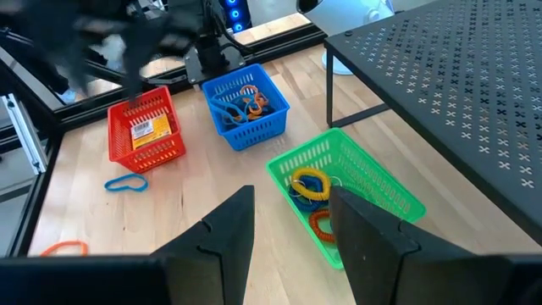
Q1. Would a gripper entering from the left border of the photo reach the red basket located at column 141, row 159 sooner than one entering from the right border?
A1. Yes

Q2. Would the red basket located at column 141, row 159 be cut away before the middle if you cropped the photo bit by bit from its left side?
A2. Yes

